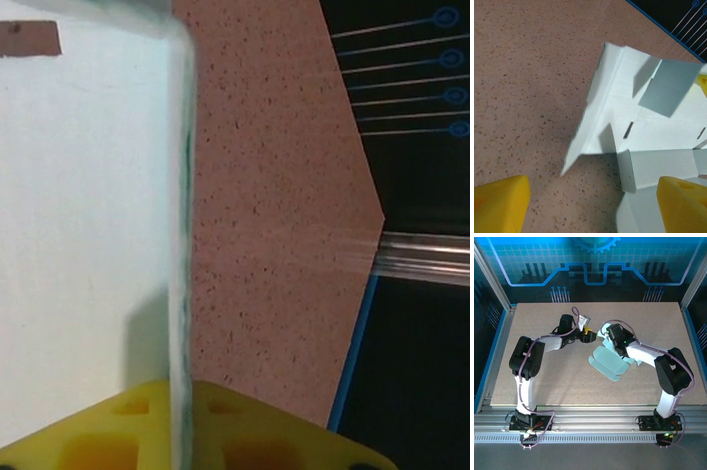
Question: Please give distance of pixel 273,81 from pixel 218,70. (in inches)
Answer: 2.7 inches

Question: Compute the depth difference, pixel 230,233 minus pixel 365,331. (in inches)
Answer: -11.2 inches

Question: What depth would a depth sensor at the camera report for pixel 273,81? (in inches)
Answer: 13.8 inches

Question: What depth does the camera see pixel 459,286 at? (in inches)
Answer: 23.3 inches

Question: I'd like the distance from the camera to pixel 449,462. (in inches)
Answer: 19.5 inches

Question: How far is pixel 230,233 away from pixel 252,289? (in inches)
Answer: 2.0 inches

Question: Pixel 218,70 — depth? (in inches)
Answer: 11.6 inches

